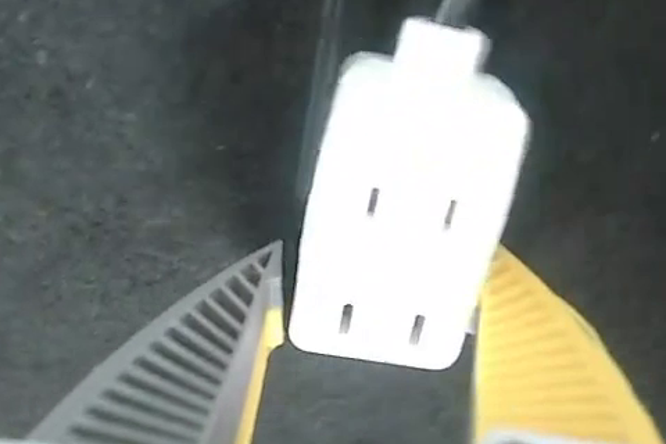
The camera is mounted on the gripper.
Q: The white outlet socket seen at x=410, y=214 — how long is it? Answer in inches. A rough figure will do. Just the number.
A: 2
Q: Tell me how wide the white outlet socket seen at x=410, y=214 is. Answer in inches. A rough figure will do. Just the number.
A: 1
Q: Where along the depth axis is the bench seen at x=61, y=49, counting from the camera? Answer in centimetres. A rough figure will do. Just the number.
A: 11
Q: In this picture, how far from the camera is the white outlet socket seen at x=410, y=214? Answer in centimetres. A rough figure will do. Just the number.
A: 9
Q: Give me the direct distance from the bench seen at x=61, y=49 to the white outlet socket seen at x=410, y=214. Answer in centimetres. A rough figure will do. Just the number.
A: 6
